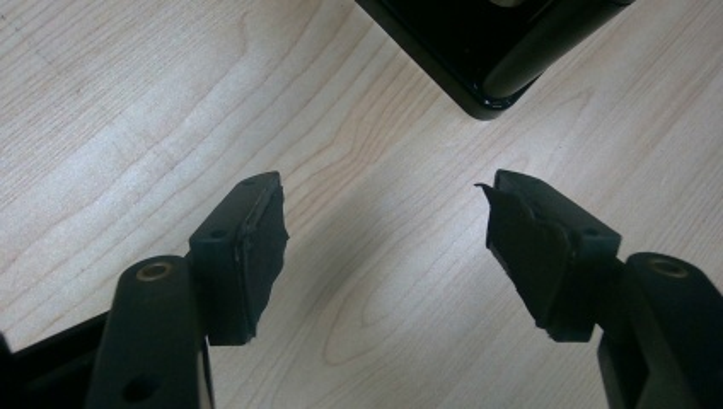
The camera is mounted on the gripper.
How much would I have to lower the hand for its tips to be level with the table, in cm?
5.1 centimeters.
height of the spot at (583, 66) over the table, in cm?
0.0 centimeters.
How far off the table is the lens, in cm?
15.6 centimeters.
